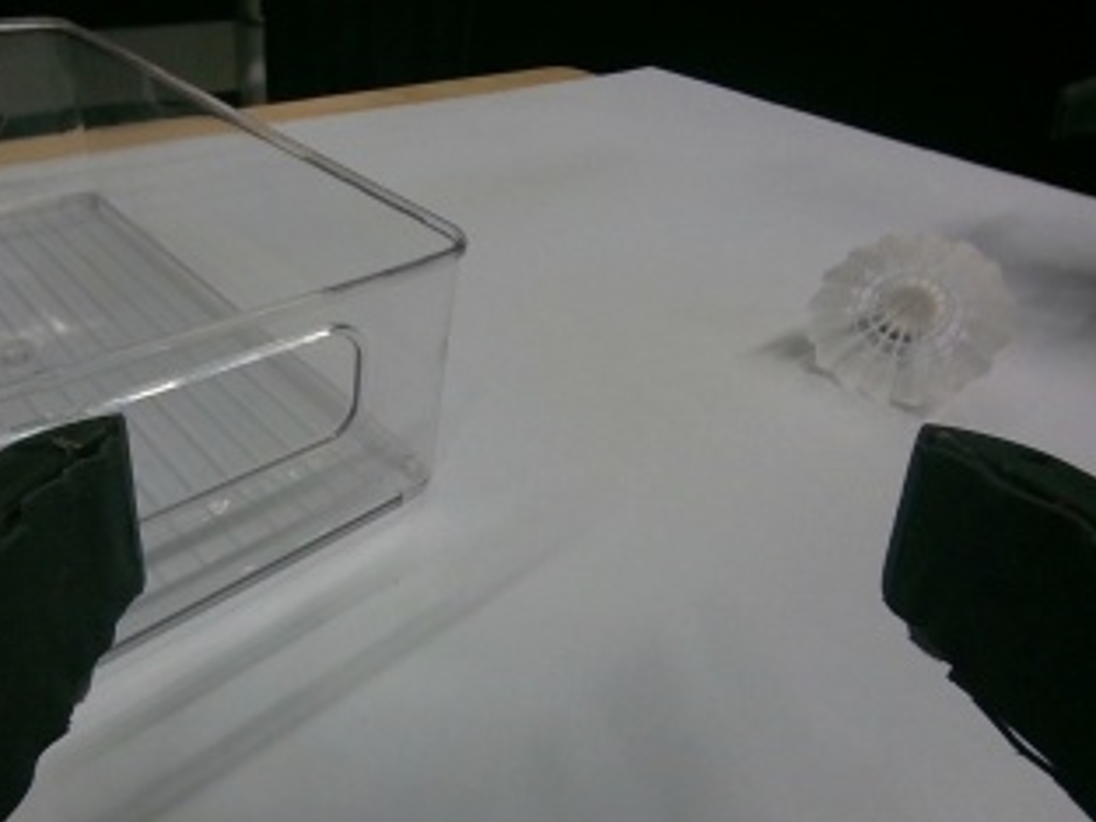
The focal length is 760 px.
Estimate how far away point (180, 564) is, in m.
0.177
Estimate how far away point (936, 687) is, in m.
0.189
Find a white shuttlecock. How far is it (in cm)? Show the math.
Location: (912, 302)
Edge pixels: (910, 236), (910, 407)
Size in pixels = 407 − 236 = 171 px
True size ≈ 6.4 cm
Depth = focal length × true size ÷ size in pixels = 760 × 6.4 ÷ 171 = 28.4 cm
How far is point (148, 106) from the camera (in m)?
0.288
